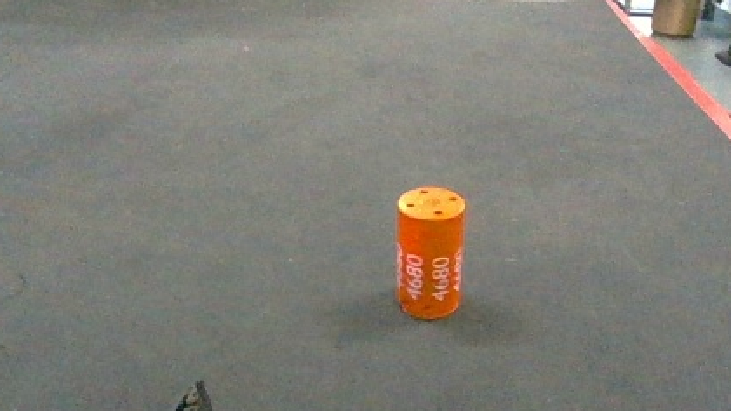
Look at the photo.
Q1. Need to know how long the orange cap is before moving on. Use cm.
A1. Around 9.1 cm.

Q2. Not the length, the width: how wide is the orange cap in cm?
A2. Around 4.4 cm.

